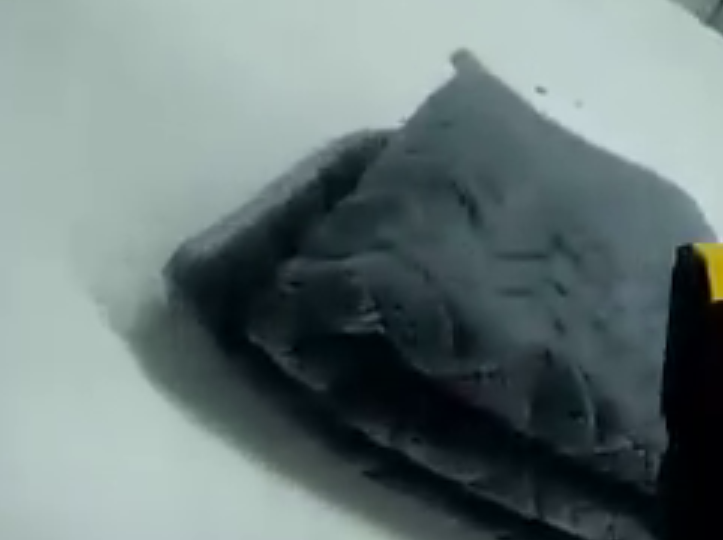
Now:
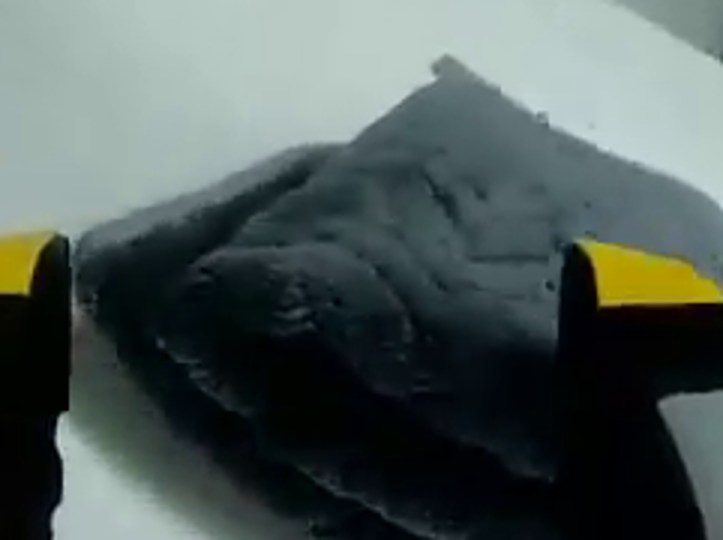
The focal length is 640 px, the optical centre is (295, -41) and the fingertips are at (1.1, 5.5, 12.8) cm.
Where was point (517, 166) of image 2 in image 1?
[528, 168]
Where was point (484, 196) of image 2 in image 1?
[501, 200]
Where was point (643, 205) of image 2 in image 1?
[635, 203]
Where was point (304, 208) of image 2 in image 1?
[359, 218]
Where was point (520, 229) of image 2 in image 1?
[530, 230]
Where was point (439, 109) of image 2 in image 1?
[459, 109]
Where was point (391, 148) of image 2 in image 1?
[421, 153]
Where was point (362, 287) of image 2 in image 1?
[417, 294]
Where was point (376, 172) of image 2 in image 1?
[412, 181]
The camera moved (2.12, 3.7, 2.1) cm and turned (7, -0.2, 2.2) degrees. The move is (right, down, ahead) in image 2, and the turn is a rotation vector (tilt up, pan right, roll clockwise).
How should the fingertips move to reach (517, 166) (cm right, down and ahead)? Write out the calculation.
Same point in image 1: (528, 168)
Lens distortion: too large to triangulate
Depth ≈ 18.6 cm
Right of the camera ≈ 7.0 cm
Down from the camera ≈ 6.6 cm
From the fingertips = (right, down, depth) − fingertips = (7.0, 6.6, 18.6) − (1.1, 5.5, 12.8) = (5.9, 1.1, 5.8) cm
Would closing now pinch that exact spot? no
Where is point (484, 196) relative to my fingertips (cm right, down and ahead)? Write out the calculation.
Same point in image 1: (501, 200)
Lens distortion: too large to triangulate
Depth ≈ 16.2 cm
Right of the camera ≈ 5.2 cm
Down from the camera ≈ 6.5 cm
From the fingertips = (right, down, depth) − fingertips = (5.2, 6.5, 16.2) − (1.1, 5.5, 12.8) = (4.1, 1.0, 3.4) cm
Would closing now pinch that exact spot? no
